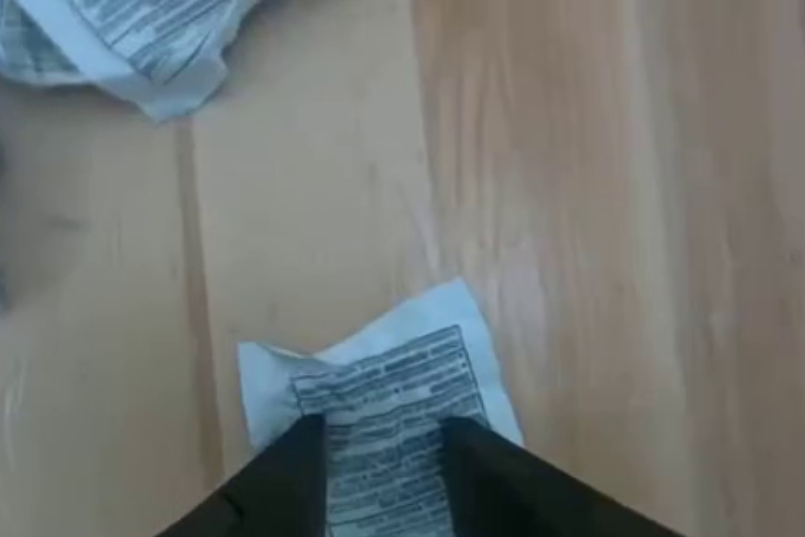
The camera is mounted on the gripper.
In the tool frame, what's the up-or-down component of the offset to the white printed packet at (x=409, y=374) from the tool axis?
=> Up: 15 millimeters.
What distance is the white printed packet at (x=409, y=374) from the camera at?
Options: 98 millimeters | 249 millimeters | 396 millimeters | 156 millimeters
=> 98 millimeters
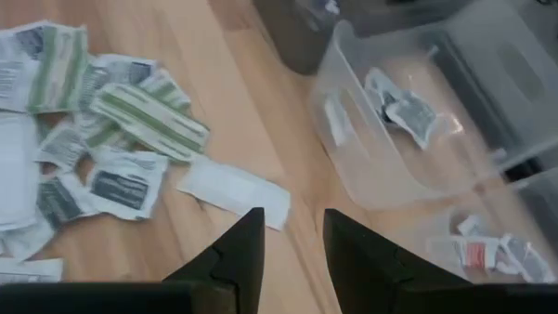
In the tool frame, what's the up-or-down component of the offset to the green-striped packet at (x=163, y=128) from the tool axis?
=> Up: 4 millimeters.
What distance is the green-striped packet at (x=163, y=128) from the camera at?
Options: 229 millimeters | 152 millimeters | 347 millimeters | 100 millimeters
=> 229 millimeters
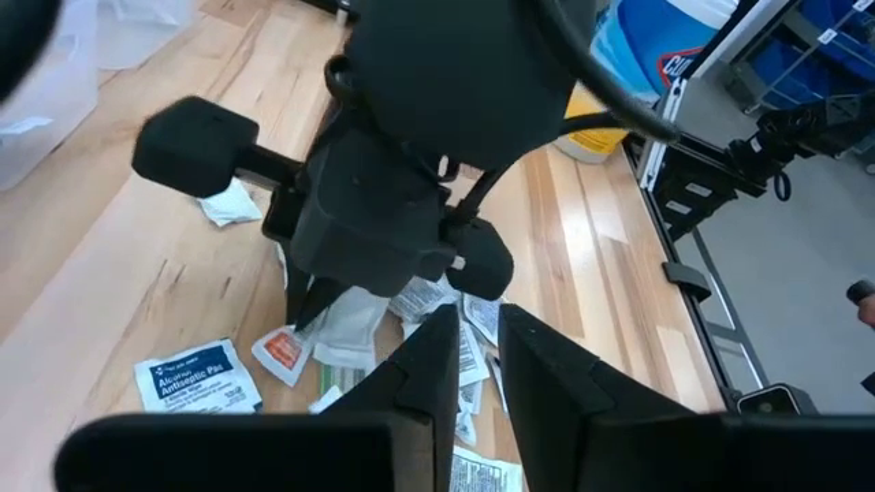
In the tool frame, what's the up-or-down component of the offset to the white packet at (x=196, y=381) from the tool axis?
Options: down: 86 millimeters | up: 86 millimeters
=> down: 86 millimeters
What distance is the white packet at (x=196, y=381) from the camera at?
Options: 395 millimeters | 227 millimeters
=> 227 millimeters
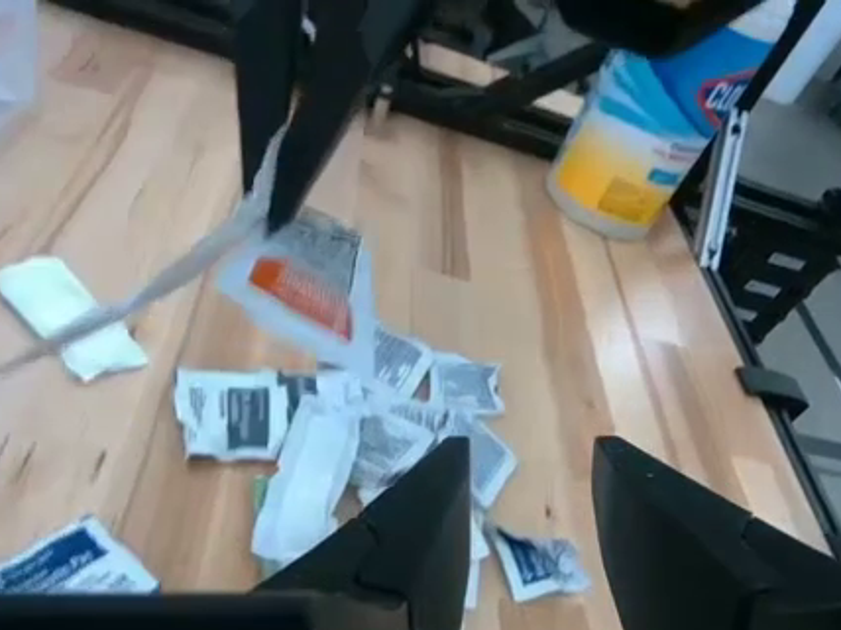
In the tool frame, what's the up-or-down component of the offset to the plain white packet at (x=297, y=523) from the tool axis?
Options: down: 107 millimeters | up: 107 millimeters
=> down: 107 millimeters
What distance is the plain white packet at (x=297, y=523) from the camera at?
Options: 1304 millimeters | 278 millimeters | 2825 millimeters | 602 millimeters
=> 278 millimeters
